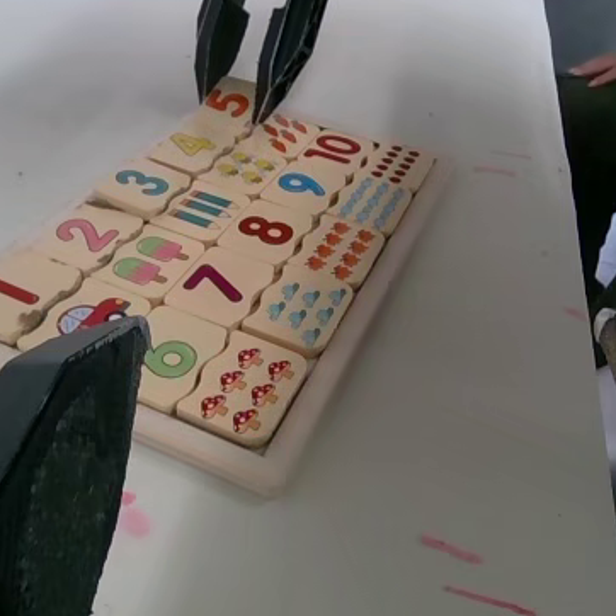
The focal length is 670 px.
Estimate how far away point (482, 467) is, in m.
0.190
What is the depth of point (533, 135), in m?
0.358
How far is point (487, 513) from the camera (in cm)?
18.0
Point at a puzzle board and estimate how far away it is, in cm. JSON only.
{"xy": [257, 242], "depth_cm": 25.2}
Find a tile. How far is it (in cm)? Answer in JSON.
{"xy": [247, 390], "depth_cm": 19.7}
